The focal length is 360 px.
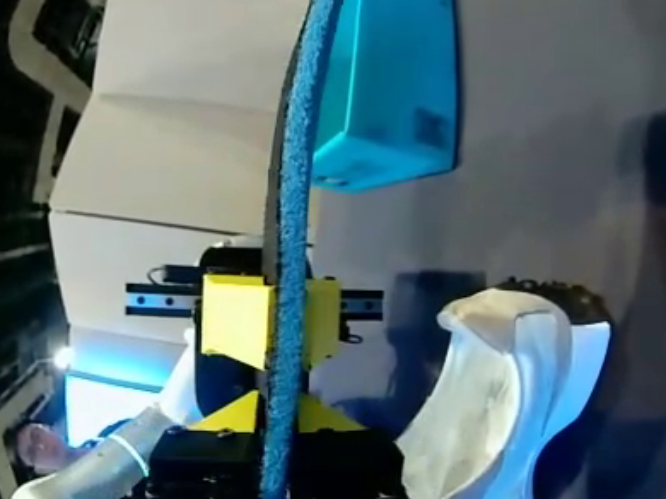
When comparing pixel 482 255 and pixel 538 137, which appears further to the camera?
pixel 482 255

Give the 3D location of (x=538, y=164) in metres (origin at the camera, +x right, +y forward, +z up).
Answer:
(0.186, 0.279, 0.075)

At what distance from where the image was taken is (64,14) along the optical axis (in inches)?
130.18

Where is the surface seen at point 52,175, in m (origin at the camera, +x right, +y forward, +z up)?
(-4.541, 4.498, 1.296)

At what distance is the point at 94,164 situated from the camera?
145.1 centimetres

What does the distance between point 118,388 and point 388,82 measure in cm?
203.6

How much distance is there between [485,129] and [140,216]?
1539 millimetres

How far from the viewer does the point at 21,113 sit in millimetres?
3361

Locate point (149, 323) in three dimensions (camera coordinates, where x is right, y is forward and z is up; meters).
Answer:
(-1.018, 1.795, -0.417)

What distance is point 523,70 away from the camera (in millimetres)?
293

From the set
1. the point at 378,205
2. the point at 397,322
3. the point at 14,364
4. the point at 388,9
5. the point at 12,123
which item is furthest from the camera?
the point at 14,364

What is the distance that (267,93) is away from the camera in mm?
1797

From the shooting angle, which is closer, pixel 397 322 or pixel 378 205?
pixel 397 322

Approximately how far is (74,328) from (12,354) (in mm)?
4638

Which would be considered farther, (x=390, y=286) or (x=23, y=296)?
(x=23, y=296)

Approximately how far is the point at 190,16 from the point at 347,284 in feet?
5.599

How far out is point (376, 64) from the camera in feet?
1.202

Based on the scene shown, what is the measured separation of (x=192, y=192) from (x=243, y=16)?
0.996m

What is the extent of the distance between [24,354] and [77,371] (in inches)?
193.16

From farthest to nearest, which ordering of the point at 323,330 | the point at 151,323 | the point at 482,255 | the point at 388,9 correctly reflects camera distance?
the point at 151,323, the point at 388,9, the point at 482,255, the point at 323,330

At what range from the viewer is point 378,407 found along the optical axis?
1.604 feet

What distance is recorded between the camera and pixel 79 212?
1370 millimetres

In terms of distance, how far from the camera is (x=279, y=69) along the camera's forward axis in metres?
1.751
